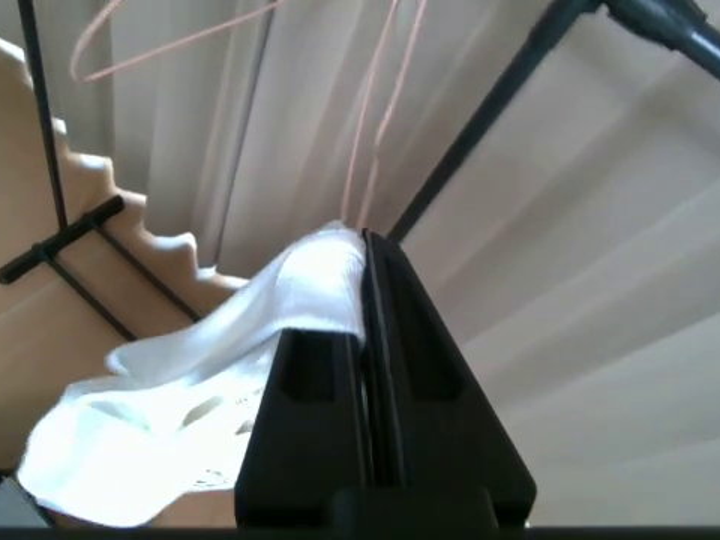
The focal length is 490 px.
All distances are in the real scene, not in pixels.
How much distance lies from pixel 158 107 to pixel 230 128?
8.18 inches

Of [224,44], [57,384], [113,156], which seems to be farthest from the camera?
[113,156]

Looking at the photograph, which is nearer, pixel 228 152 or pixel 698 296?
pixel 698 296

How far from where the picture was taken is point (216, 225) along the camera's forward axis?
4.065 feet

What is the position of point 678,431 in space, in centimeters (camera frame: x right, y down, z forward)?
(51.8, 26.4, 83.4)

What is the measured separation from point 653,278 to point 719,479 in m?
0.410

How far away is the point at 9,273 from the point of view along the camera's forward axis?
3.919 ft

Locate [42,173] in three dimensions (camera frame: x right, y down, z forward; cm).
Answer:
(-98.0, -30.0, 140.9)

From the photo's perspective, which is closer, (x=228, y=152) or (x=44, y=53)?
(x=228, y=152)

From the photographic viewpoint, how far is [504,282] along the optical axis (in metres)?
0.870

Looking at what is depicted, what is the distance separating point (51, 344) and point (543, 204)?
3.884 ft

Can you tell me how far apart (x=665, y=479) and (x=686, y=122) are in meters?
0.674

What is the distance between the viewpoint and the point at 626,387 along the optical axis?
0.838m

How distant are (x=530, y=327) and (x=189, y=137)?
85.1 centimetres

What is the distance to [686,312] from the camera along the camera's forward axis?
703 millimetres

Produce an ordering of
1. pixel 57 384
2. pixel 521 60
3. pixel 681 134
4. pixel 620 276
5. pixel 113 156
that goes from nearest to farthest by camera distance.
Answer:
1. pixel 521 60
2. pixel 681 134
3. pixel 620 276
4. pixel 57 384
5. pixel 113 156

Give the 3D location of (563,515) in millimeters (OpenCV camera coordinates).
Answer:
(479, 583, 1189)

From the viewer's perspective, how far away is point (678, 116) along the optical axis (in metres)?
0.575

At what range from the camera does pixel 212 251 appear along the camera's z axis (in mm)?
1337

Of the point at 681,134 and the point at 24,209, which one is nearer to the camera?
the point at 681,134

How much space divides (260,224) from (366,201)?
364mm

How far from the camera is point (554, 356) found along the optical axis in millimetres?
902

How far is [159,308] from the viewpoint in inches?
52.54
